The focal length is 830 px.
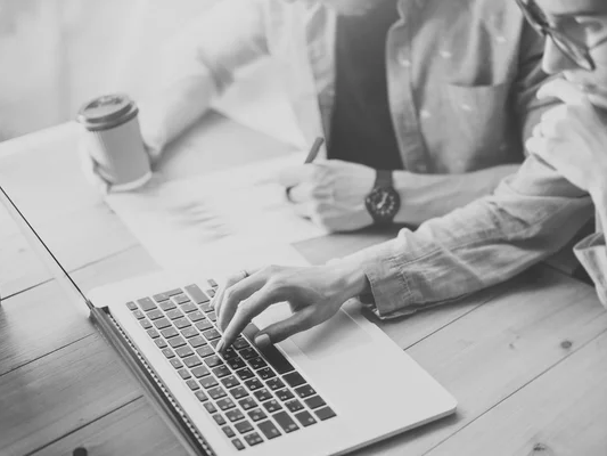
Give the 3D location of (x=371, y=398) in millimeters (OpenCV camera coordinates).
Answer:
(63, 157, 766)

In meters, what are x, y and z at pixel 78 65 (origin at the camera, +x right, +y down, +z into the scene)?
(-0.43, -0.31, 1.58)

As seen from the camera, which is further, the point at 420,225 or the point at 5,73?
the point at 5,73

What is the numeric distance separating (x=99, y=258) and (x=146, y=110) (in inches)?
13.7

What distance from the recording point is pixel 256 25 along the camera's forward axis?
1.32m

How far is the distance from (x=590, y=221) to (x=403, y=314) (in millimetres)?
263

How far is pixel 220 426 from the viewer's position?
2.40 ft

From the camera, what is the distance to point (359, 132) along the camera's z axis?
1248mm

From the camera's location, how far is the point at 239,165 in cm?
122

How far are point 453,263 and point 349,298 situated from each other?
0.13 meters

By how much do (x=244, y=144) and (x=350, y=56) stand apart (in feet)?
0.68

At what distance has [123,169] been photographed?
117 cm

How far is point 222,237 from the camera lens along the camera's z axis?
3.49ft

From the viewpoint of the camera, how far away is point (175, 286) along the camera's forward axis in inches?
37.0

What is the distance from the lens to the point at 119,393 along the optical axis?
2.56 feet

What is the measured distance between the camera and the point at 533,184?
95cm

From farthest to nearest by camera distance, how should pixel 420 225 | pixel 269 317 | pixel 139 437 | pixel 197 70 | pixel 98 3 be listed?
pixel 98 3, pixel 197 70, pixel 420 225, pixel 269 317, pixel 139 437

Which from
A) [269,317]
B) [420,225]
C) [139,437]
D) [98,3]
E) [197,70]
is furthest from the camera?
[98,3]

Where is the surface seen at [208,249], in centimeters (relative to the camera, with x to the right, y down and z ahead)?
(-12, 3, 104)

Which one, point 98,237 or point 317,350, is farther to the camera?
point 98,237

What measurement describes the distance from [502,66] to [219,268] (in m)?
0.44

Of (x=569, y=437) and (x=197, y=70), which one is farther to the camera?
(x=197, y=70)

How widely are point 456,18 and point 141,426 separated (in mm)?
659
